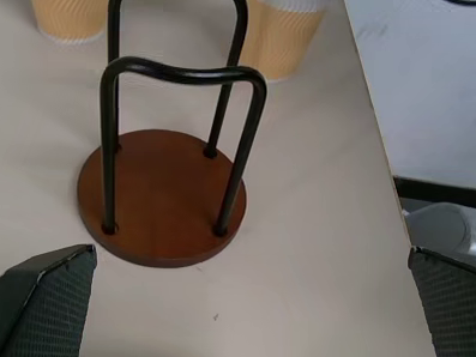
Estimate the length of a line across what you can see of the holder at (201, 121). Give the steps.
Physical size: about 7.0 cm
Opposite edges: (101, 104), (256, 131)
Size in pixels = sqrt((256 - 101)^2 + (131 - 104)^2) = 157 px
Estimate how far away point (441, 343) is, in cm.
9.1
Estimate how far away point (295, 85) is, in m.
0.386
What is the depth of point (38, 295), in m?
0.073
